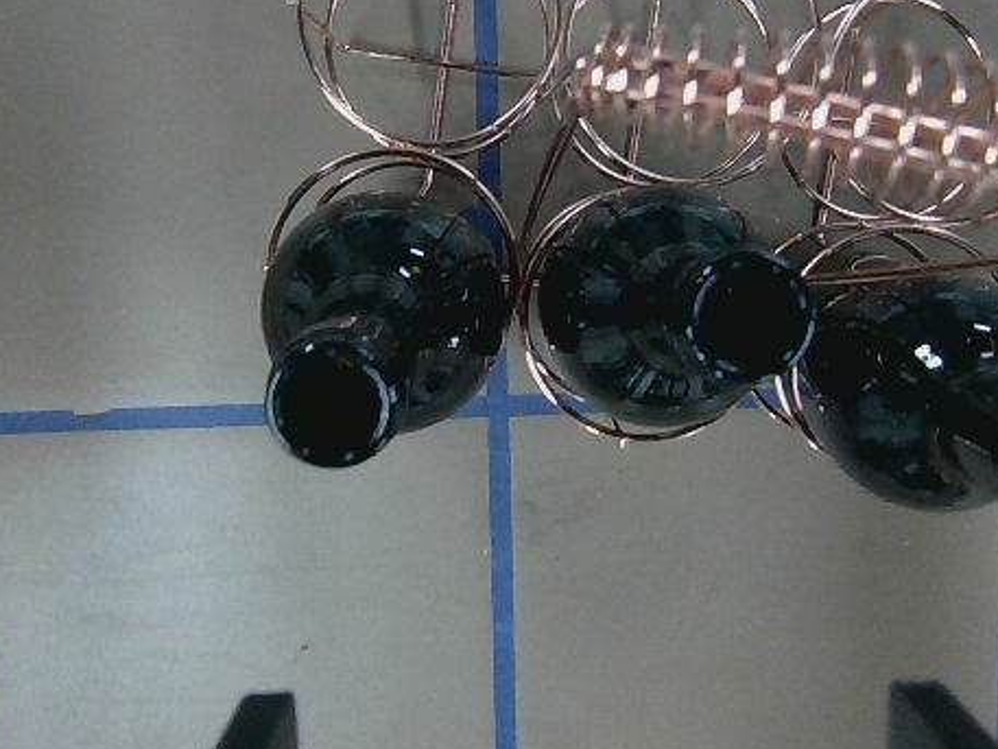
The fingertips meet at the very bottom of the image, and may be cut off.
What planar nudge makes the fingers point straight at the bottle at pixel [383, 367]? (Unit: inches) 1.4 to the left; 2.0 up
What's the forward offset of the bottle at pixel [383, 367] from the fingertips along the tool axis? (Unit: inches) Digits only. 1.5
